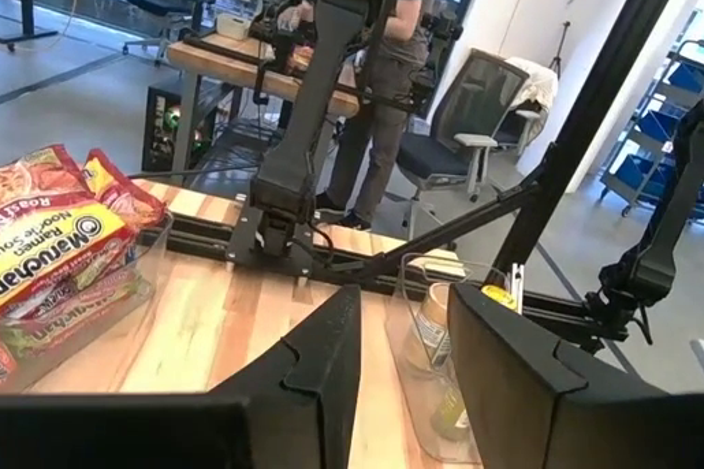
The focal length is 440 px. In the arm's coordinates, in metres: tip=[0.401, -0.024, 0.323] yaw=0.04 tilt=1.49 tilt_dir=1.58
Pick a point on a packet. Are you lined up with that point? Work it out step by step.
Packet: at (26, 234)
Spot straight below the gripper: below the picture
Error right in the picture ≈ -0.262 m
Error up in the picture ≈ 0.245 m
Picture right, in the arm's axes = (cos(yaw), sin(yaw)) = (cos(0.04), sin(0.04)) = (0.999, 0.040)
Picture up, in the arm's axes = (-sin(yaw), cos(yaw)) = (-0.040, 0.999)
Move = error right * picture right + error up * picture up = -0.262 * (0.999, 0.040) + 0.245 * (-0.040, 0.999) = (-0.272, 0.234) m
New position = tip + move = (0.401, -0.024) + (-0.272, 0.234) = (0.129, 0.210) m
Distance to move = sqrt((-0.272)^2 + 0.234^2) = 0.359 m
Lined up (within 0.02 m)? 0.359 >= 0.02, so no
